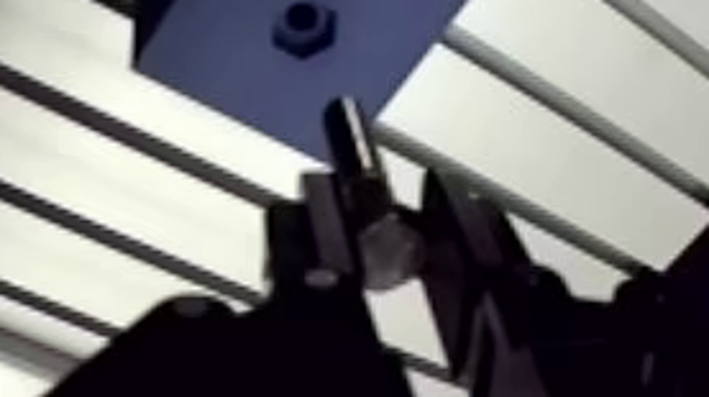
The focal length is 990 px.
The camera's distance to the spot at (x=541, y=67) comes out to 0.388 m.
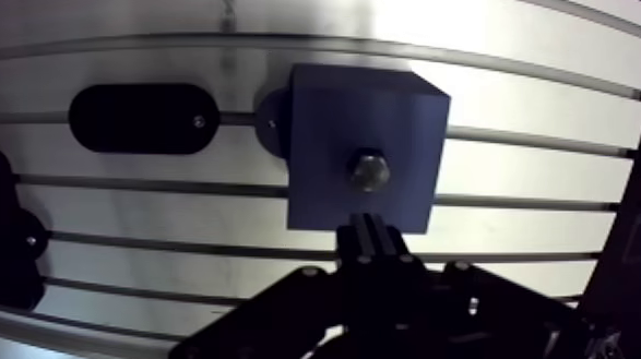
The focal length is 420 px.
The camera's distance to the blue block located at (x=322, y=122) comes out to 0.192 m.
